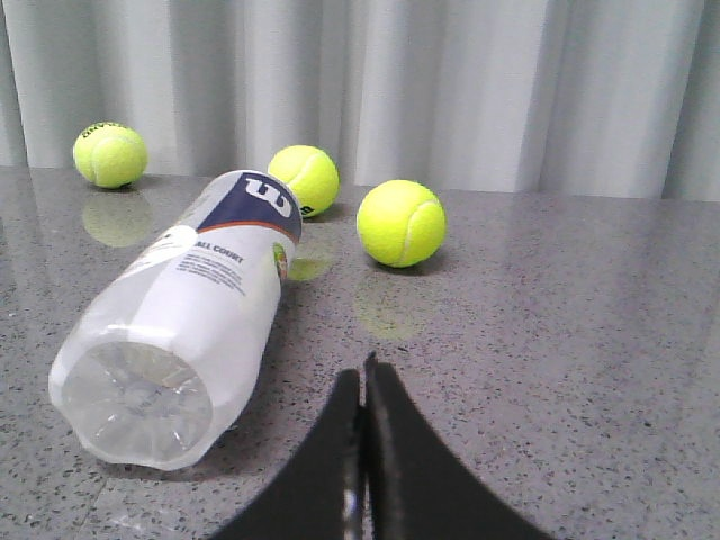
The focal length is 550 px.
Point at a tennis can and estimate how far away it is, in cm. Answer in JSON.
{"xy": [186, 326], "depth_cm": 20.4}
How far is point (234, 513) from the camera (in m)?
0.21
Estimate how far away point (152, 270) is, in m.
0.23
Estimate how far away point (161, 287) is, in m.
0.22
